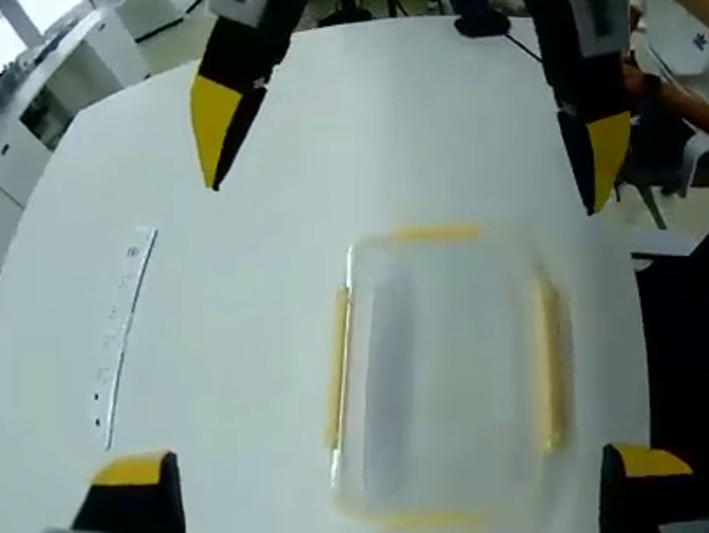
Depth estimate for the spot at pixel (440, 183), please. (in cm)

roughly 37.4 cm

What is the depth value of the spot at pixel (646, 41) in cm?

roughly 62.5 cm

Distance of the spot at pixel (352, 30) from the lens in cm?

roughly 56.4 cm

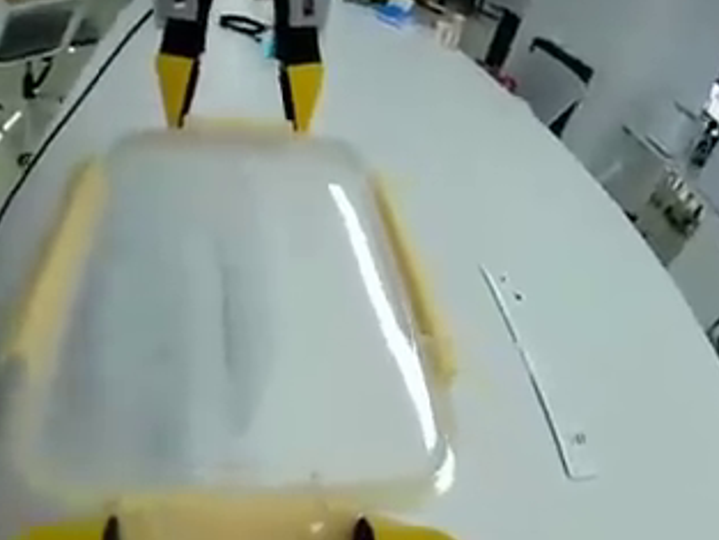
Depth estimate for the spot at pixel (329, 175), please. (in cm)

roughly 26.5 cm

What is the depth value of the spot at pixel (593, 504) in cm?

roughly 40.6 cm

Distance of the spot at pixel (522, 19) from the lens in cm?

roughly 315.8 cm

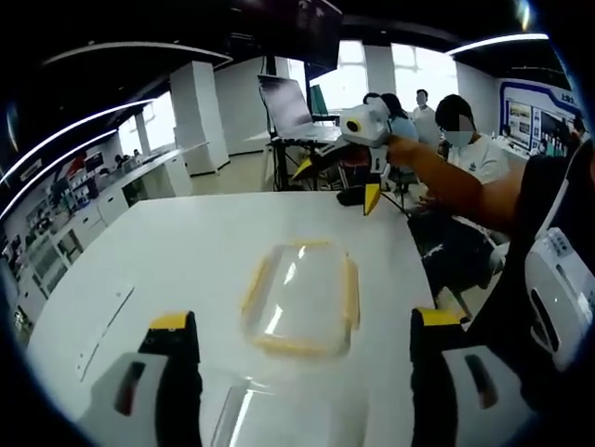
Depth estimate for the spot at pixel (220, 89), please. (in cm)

roughly 369.0 cm

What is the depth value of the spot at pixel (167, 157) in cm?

roughly 230.1 cm

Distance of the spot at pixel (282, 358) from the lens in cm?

roughly 19.5 cm

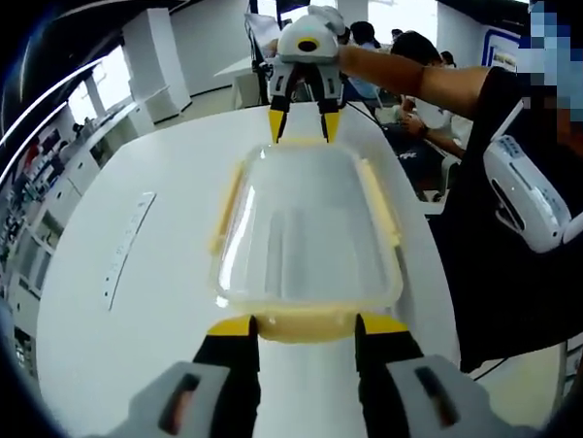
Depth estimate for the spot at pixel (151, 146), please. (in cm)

roughly 62.9 cm

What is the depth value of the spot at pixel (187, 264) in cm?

roughly 28.9 cm

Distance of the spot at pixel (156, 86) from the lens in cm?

roughly 263.1 cm

